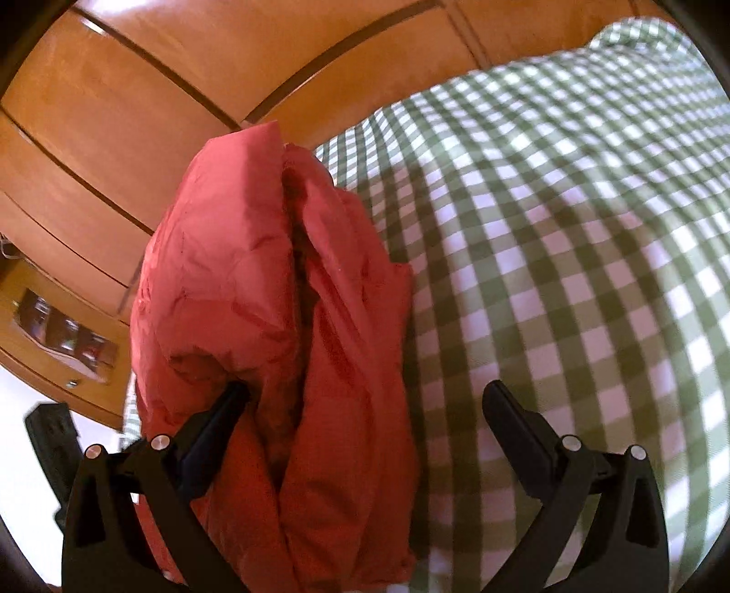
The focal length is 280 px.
Operator: Range to the spot at pixel 523,292? Use a full sentence.
Robot: The range from the camera to the spot at pixel 523,292 is 14.9 centimetres.
Operator: Need to know if the spot at pixel 574,128 is further from the camera than the spot at pixel 583,200.
Robot: yes
Operator: The spot at pixel 492,229 to the spot at pixel 535,313, how far? Use a full sentence.
Robot: The vector from the spot at pixel 492,229 to the spot at pixel 535,313 has a length of 7.2 centimetres.
Operator: Is the spot at pixel 492,229 further back in the scene than the spot at pixel 535,313?
Robot: yes
